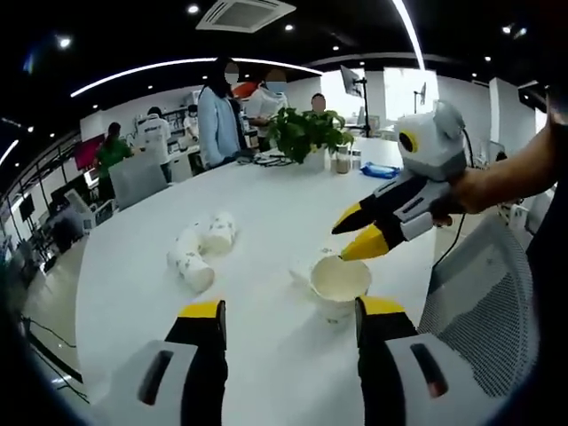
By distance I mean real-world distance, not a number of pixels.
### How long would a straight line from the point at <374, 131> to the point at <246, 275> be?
4.232 m

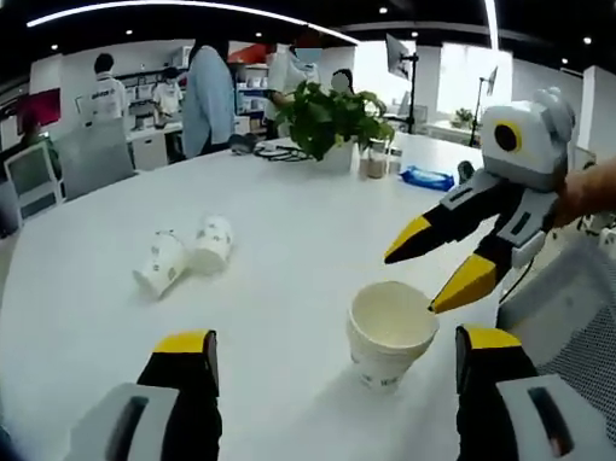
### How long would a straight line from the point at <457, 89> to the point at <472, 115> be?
1.447 m

